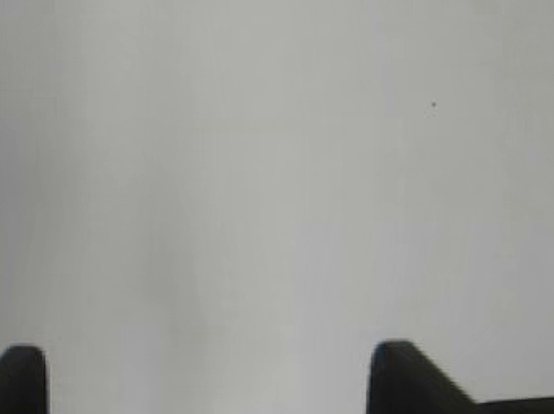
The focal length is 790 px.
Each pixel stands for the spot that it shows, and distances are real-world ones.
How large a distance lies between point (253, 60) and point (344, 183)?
0.069 metres

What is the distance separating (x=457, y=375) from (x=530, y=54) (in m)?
0.149

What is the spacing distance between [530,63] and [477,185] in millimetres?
64

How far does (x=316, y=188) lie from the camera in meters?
0.351

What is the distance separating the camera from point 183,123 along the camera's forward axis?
0.349 meters

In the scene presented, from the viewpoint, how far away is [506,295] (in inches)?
13.92

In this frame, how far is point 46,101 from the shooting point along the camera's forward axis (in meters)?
0.342

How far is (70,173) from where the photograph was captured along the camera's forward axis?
338 millimetres

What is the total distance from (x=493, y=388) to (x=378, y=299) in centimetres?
5.7

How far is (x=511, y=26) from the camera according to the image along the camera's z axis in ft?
1.243

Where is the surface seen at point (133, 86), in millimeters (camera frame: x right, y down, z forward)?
(-64, -54, 349)

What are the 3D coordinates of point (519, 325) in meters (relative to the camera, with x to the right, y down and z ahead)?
(0.100, 0.049, 0.351)

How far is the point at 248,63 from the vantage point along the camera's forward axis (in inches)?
14.11

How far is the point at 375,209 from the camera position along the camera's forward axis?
1.159ft

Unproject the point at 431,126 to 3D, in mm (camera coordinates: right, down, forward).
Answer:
(68, -36, 364)

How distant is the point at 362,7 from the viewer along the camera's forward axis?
1.218 feet

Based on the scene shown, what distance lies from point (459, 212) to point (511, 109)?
0.055 m

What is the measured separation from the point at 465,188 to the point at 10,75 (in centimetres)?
20.7
